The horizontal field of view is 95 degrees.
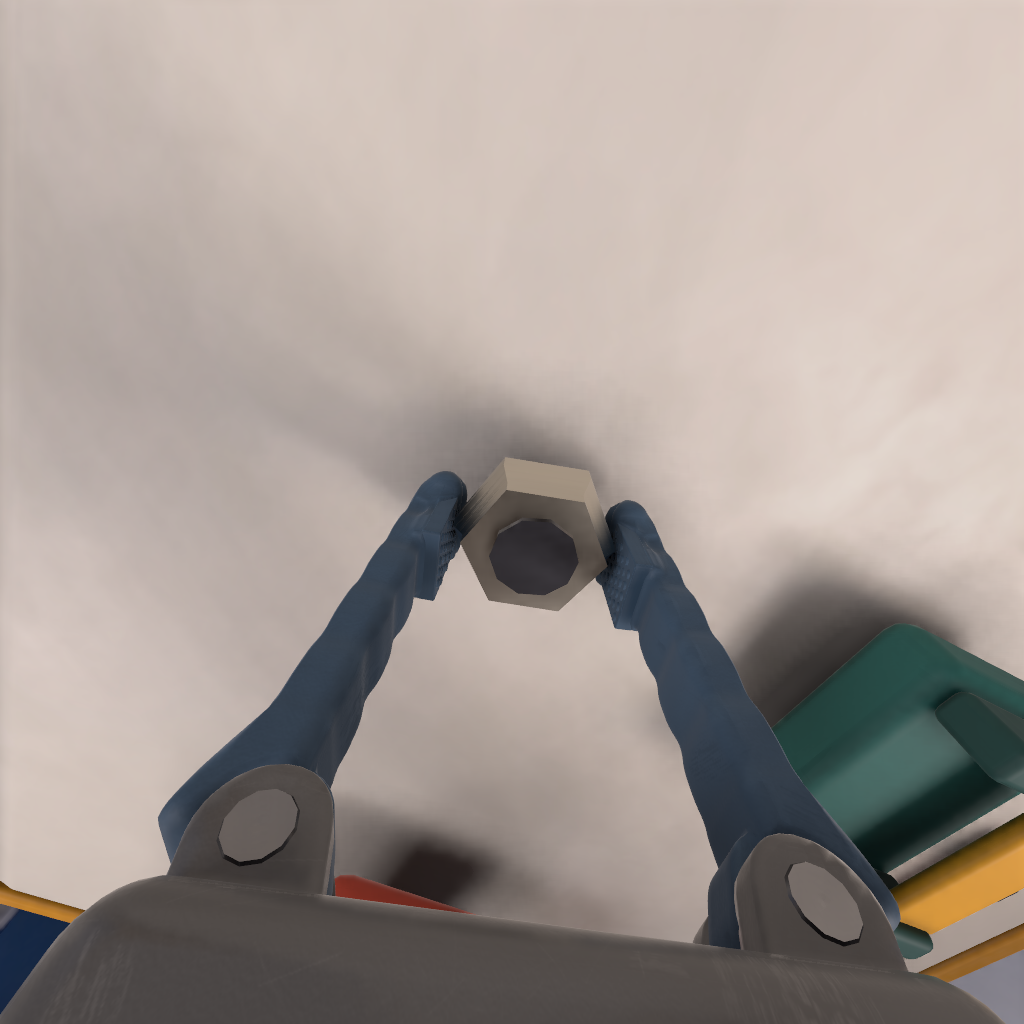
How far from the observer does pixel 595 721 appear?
10.02 inches

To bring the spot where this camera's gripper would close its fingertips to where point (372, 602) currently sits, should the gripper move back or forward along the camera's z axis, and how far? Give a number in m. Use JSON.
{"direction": "back", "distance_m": 0.069}

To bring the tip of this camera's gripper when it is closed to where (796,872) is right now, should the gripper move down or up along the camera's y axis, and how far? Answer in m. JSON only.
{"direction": "down", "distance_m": 0.045}

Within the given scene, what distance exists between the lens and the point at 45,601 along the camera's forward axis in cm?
23.8

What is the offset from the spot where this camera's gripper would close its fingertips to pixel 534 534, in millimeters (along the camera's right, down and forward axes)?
(-1, 1, -35)

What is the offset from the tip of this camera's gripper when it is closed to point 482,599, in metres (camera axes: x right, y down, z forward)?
(-0.022, 0.036, 0.046)

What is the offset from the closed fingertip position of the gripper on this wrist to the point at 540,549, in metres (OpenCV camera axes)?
(0.001, 0.006, -0.033)

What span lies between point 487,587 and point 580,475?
0.05 metres

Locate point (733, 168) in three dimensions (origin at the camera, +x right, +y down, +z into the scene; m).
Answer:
(0.069, -0.107, 0.145)

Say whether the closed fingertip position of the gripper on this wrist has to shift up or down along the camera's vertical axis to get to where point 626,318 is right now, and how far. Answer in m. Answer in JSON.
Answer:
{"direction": "up", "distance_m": 0.074}

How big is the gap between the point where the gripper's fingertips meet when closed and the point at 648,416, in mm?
62

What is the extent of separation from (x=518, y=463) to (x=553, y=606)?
0.162 feet

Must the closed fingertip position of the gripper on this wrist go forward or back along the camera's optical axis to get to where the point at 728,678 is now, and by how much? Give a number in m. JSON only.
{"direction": "back", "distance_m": 0.073}

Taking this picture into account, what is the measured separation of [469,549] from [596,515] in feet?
0.14

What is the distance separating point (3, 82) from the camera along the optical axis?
14.7cm

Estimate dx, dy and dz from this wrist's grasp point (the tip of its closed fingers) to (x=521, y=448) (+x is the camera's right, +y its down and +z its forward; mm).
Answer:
(-4, -31, 12)

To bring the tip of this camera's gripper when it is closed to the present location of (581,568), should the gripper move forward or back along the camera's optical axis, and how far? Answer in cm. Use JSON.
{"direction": "back", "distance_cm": 2.7}

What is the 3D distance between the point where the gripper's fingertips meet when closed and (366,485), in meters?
0.07

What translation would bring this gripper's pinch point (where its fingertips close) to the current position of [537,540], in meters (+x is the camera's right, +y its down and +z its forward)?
(0.000, 0.003, -0.034)

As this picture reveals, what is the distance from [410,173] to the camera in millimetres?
150
